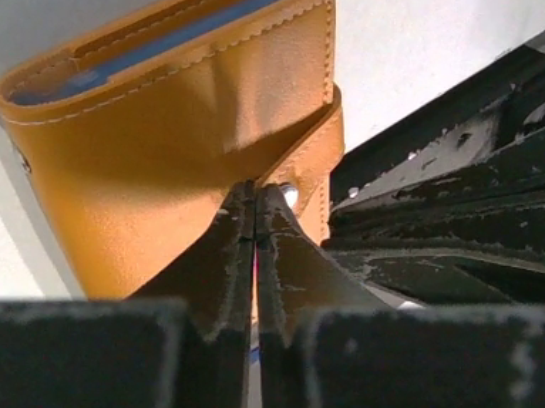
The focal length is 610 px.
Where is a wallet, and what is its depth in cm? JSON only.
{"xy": [181, 105], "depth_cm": 12.8}
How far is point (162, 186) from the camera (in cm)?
13.7
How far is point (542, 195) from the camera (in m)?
0.107
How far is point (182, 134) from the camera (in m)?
0.133
